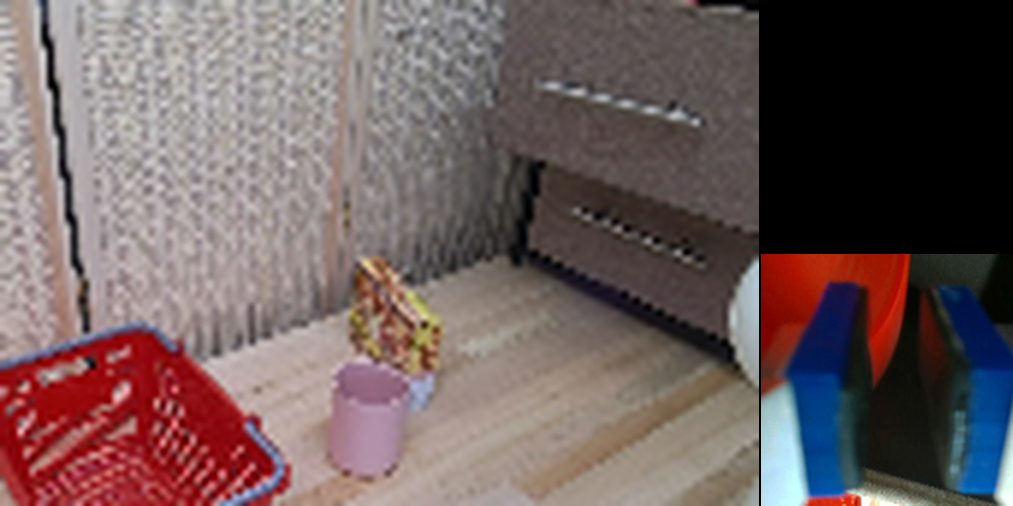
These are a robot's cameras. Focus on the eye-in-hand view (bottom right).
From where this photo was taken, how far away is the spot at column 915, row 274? 10.4 inches
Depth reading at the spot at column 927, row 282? 10.5 inches
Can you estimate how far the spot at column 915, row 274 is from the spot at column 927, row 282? 0.6 inches
